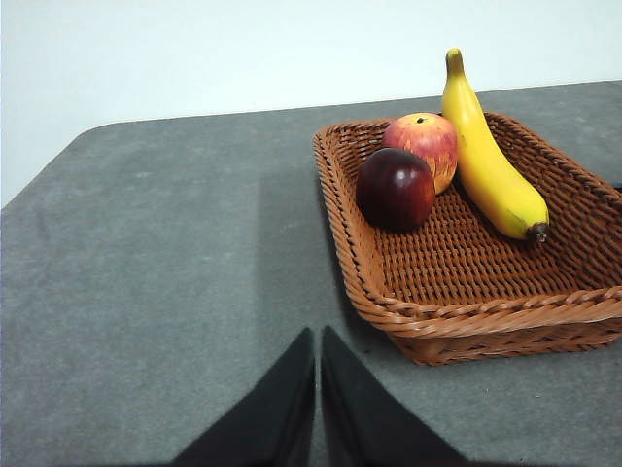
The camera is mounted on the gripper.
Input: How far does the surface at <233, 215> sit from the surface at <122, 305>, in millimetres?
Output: Approximately 138 millimetres
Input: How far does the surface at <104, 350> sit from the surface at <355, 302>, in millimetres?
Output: Approximately 172 millimetres
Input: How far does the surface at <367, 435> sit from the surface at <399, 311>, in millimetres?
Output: Approximately 143 millimetres
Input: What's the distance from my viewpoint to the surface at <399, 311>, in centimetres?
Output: Approximately 21.2 centimetres
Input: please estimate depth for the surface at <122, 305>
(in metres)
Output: Approximately 0.319 metres
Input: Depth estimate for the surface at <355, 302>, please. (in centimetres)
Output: Approximately 22.3 centimetres
